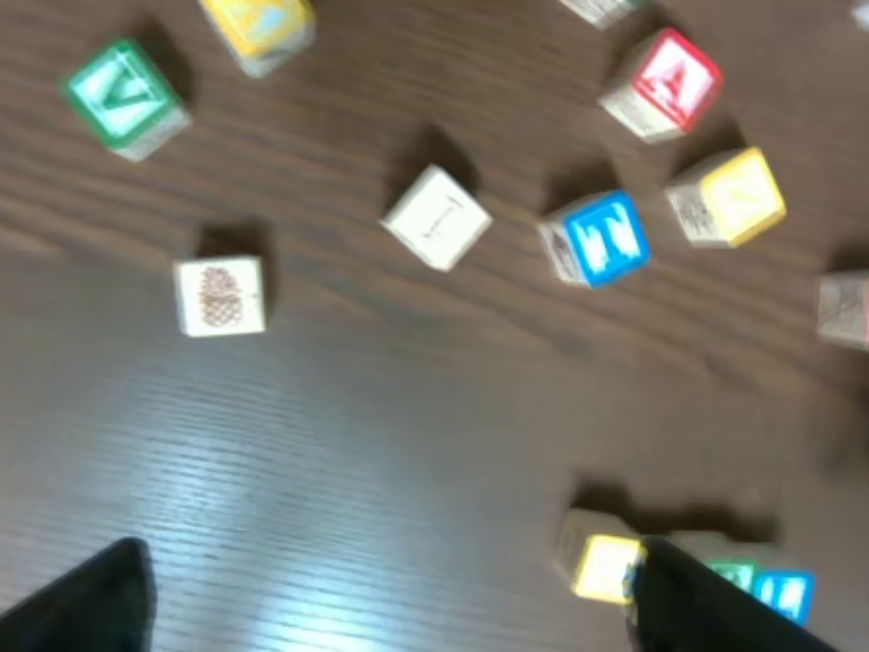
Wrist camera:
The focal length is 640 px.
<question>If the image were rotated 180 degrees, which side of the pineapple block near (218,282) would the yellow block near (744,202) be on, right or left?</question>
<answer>left</answer>
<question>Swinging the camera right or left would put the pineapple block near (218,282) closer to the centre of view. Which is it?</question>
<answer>left</answer>
